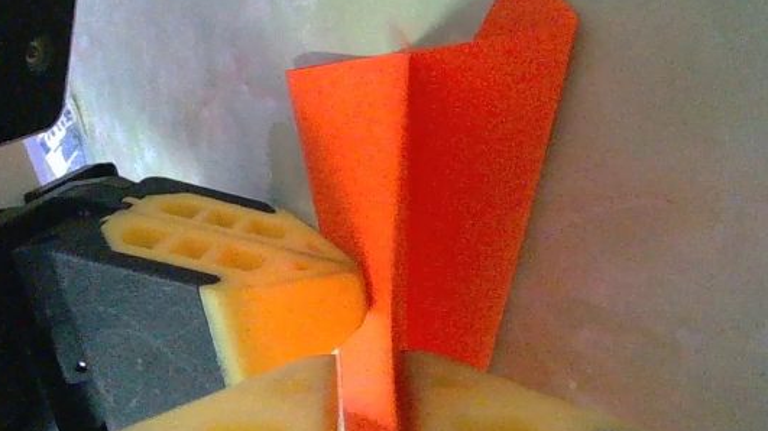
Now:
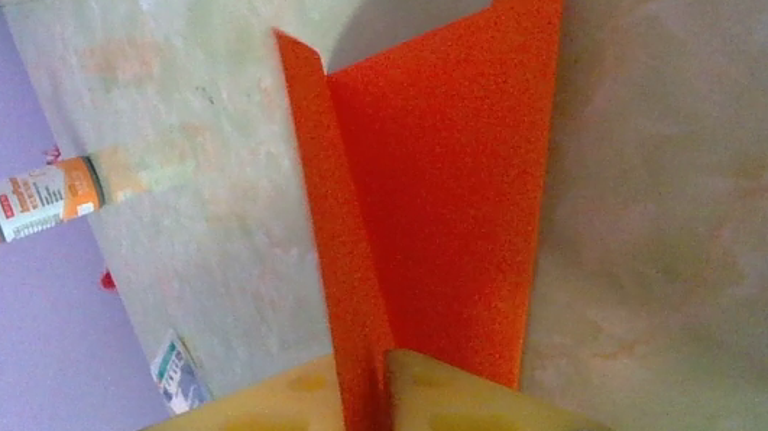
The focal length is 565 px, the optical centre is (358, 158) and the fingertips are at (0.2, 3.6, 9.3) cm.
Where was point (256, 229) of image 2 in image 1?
[222, 46]
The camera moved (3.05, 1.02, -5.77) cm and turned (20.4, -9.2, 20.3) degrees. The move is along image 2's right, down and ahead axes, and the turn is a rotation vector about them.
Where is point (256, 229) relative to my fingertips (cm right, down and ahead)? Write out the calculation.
Match in image 1: (222, 46)
Lens distortion: small
Without the rotation = (222, 46) rotated by (-20.4, 9.2, -20.3) degrees = (319, 283)
Disparity in x = 319 − 256 = 63 px
Pixels from centre = 319 − 358 = -39 px
Depth = (focal length × move right − pixels from centre × move ahead) ÷ disparity = (565 × 3.05 − (-39) × (-5.77)) ÷ 63 = (1723.25 − 225.03) ÷ 63 = 1498.22 ÷ 63 = 23.8 cm
Right of the camera = (x − centre x) × depth ÷ focal length = (256 − 358) × 23.8 ÷ 565 = -4.3 cm
Down from the camera = (y − centre y) × depth ÷ focal length = (229 − 158) × 23.8 ÷ 565 = 3.0 cm
Offset = (right, down, depth) − fingertips = (-4.3, 3.0, 23.8) − (0.2, 3.6, 9.3) = (-4.5, -0.6, 14.5) cm
Between the fingers? no
